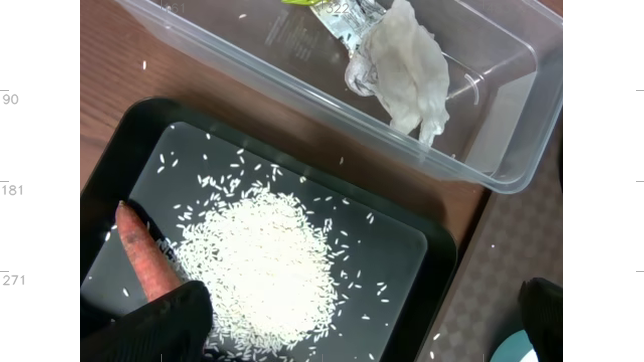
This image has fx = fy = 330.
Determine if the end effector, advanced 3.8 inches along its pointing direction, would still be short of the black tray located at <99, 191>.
yes
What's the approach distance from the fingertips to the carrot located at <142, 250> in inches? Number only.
4.9
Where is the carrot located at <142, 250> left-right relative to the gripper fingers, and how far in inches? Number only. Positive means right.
-6.5
